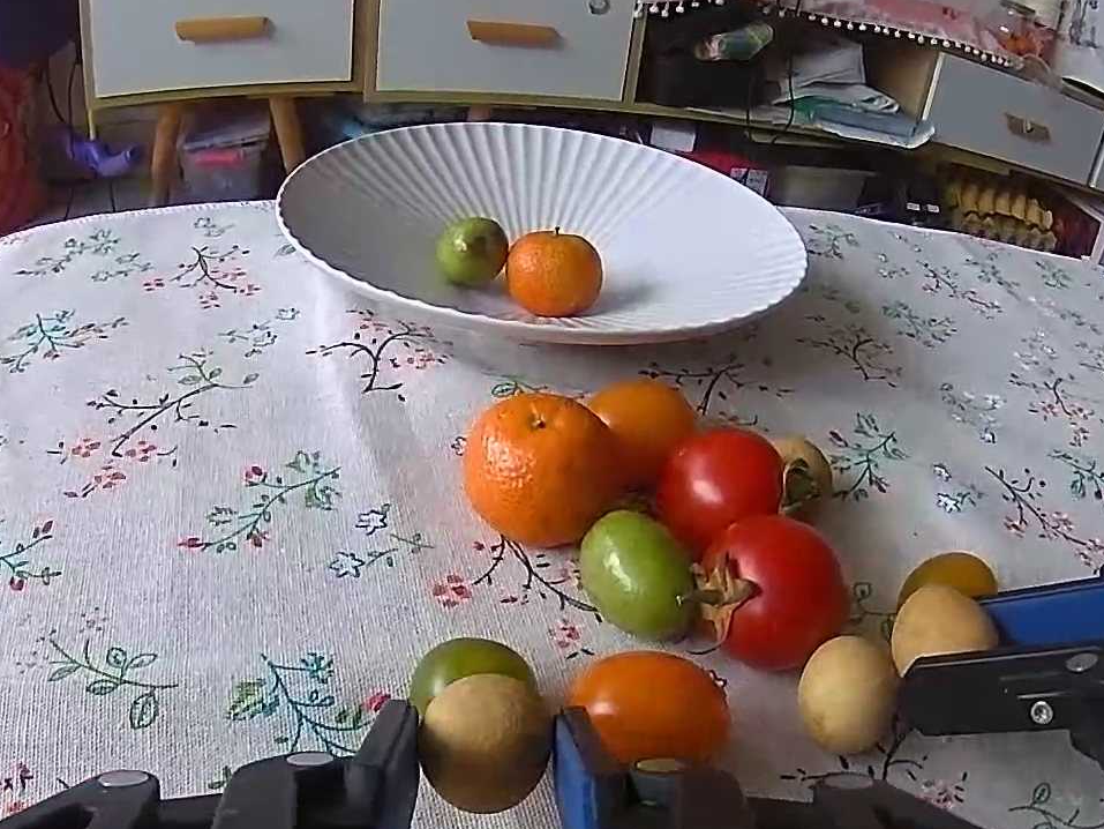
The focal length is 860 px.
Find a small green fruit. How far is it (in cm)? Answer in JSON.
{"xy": [473, 248], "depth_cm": 30.9}
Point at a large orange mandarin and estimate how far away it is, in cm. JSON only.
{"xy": [543, 457], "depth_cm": 21.7}
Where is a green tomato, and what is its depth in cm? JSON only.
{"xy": [633, 572], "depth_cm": 20.5}
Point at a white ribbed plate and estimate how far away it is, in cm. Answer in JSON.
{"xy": [697, 254], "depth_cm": 33.8}
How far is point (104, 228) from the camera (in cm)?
37.6
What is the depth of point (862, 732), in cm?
18.4
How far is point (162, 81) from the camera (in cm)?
98.1
